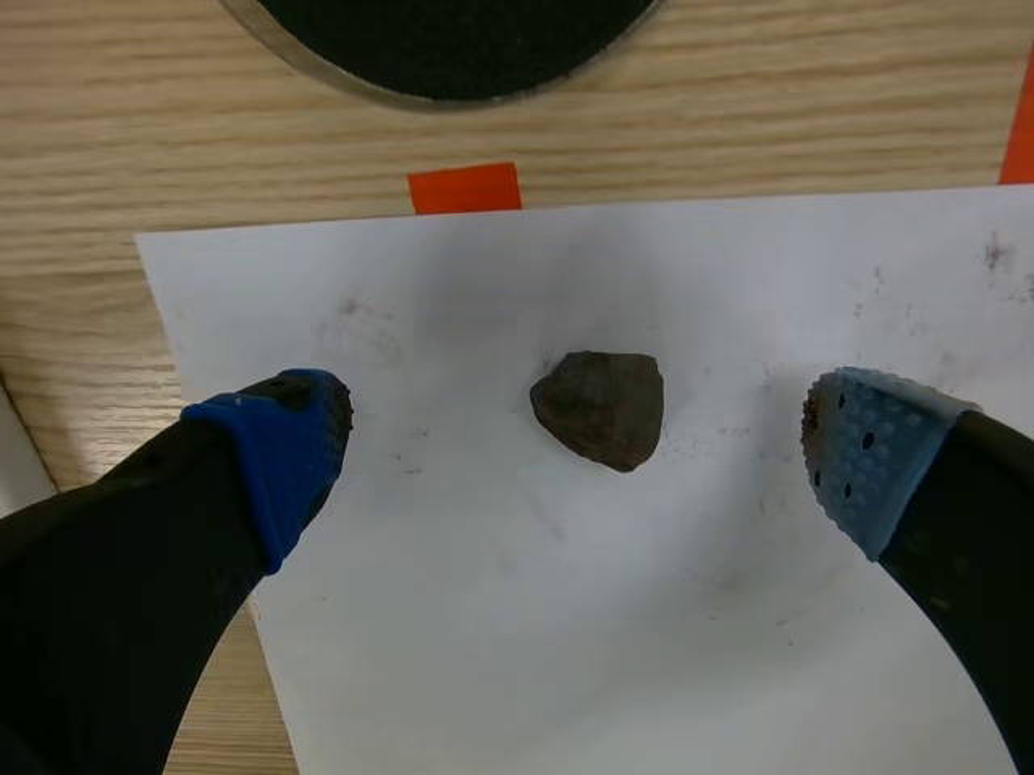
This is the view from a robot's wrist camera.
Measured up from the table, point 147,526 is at 67 mm.
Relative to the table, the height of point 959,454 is 45 mm.
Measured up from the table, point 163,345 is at 0 mm.
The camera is 120 mm above the table.
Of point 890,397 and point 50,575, point 890,397 is lower.
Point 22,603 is 82 mm above the table.
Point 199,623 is 64 mm above the table.
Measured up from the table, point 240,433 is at 48 mm.
